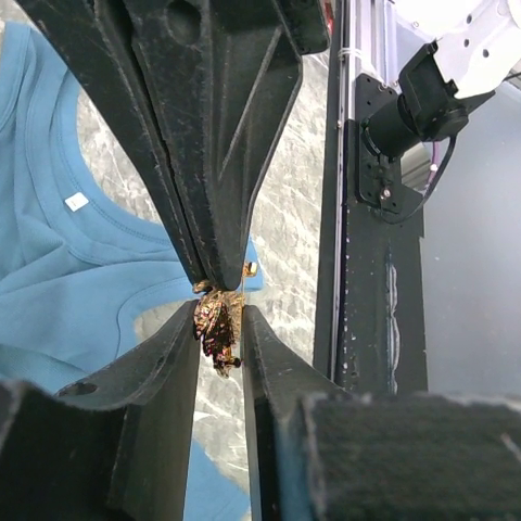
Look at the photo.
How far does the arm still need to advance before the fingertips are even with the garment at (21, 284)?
~0.089m
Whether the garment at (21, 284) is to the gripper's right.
Nope
